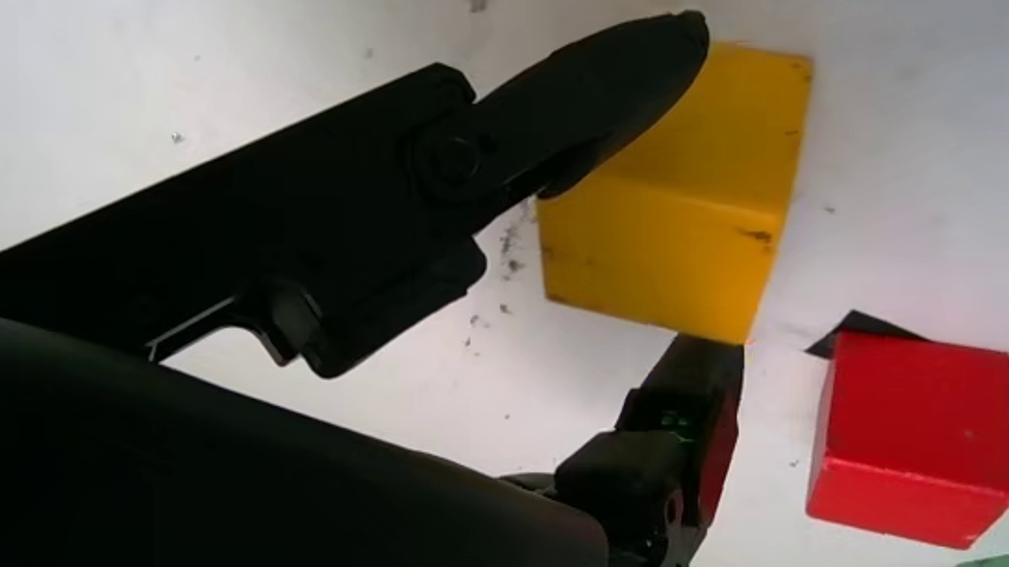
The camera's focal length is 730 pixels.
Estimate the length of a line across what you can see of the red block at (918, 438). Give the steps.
Real size ≈ 6.0 cm
Endpoints: (901, 535), (936, 344)
Apparent size = √((936 − 901)² + (535 − 344)²) = 194 px
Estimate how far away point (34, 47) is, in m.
0.252
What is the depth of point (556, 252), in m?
0.162
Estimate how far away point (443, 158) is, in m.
0.088
